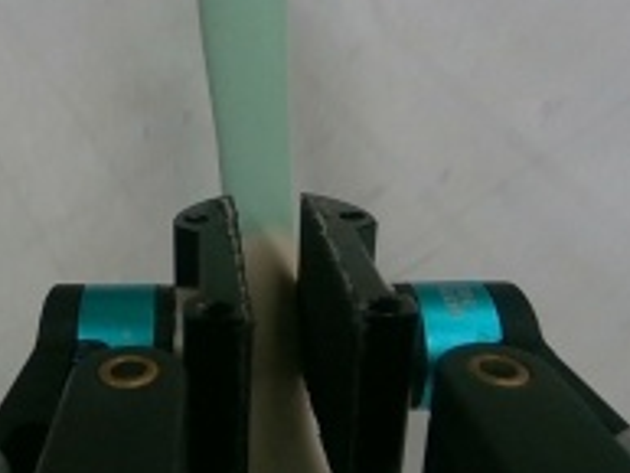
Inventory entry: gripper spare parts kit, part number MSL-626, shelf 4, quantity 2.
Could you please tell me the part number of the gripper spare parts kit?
The part number is MSL-626.
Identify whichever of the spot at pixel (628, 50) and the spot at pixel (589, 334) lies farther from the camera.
the spot at pixel (628, 50)
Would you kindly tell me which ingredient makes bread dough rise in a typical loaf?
Yeast usually makes bread dough rise.
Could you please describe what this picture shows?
Two black gripper jaws with shiny blue parts on their arms are positioned on either side of a long strip that is pale green at the top and beige lower down, over a light grey surface.
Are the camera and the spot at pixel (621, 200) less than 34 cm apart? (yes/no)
yes
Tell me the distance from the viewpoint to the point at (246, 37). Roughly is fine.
13 cm
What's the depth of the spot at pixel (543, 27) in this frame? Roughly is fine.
19 cm
